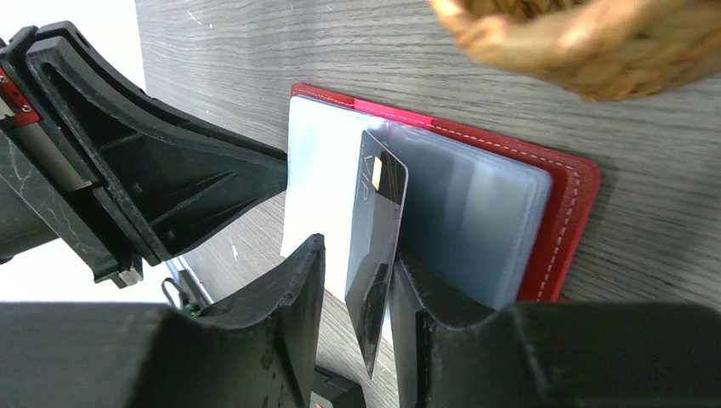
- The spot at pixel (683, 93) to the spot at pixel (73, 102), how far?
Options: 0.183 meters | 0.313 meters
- 0.183 meters
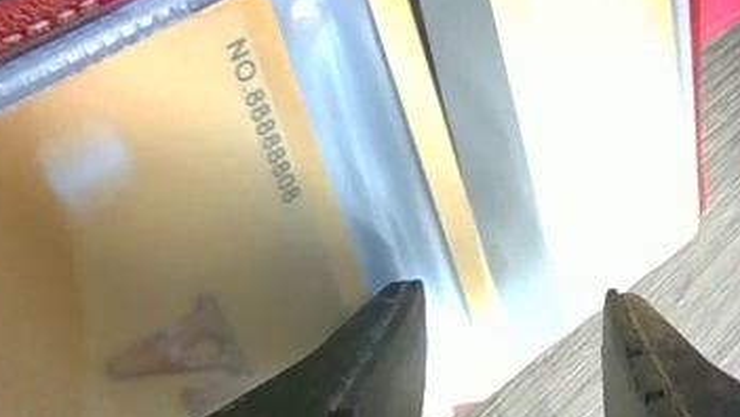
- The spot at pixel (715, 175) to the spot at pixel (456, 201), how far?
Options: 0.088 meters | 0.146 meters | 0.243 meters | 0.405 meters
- 0.088 meters
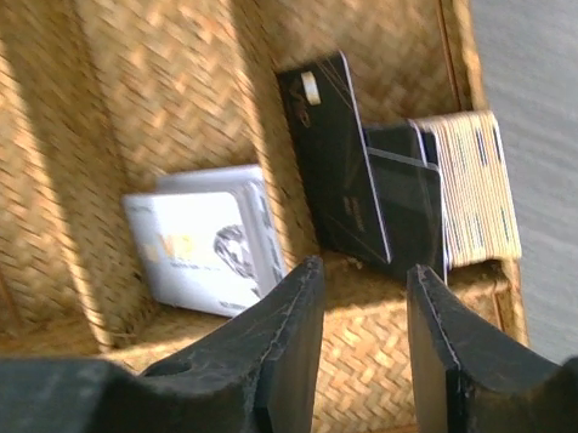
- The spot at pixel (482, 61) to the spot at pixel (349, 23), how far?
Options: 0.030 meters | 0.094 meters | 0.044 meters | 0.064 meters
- 0.064 meters
